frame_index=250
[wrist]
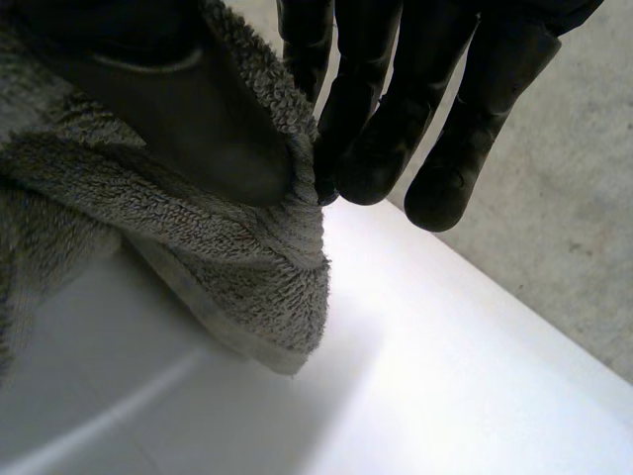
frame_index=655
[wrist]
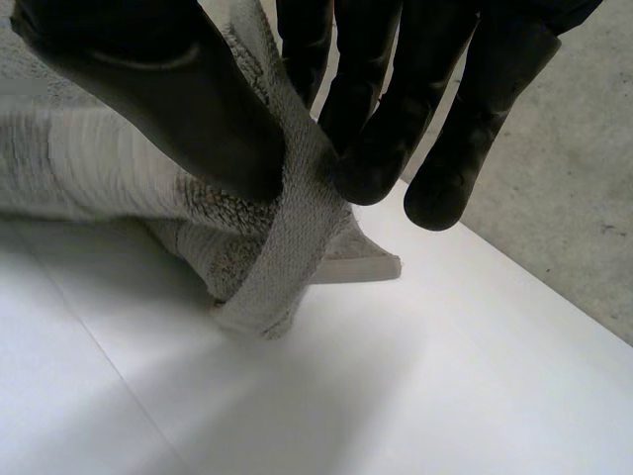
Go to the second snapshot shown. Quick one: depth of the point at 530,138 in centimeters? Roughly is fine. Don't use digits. Fifty-three centimetres.
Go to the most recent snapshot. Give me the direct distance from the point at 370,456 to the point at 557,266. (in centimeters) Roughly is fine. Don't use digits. Forty-five centimetres.
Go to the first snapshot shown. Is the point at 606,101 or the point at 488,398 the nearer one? The point at 488,398.
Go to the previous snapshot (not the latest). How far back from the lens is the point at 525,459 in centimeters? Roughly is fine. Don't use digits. Thirty centimetres.
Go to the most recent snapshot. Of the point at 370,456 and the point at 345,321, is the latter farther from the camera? Yes.
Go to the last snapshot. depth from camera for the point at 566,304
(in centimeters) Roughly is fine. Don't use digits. Fifty-two centimetres.
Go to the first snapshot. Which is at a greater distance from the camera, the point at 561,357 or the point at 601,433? The point at 561,357.
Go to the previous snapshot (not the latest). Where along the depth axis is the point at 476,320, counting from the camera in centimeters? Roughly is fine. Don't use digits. Forty-five centimetres.
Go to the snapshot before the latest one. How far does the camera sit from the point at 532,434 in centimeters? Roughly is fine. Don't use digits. Thirty-three centimetres.
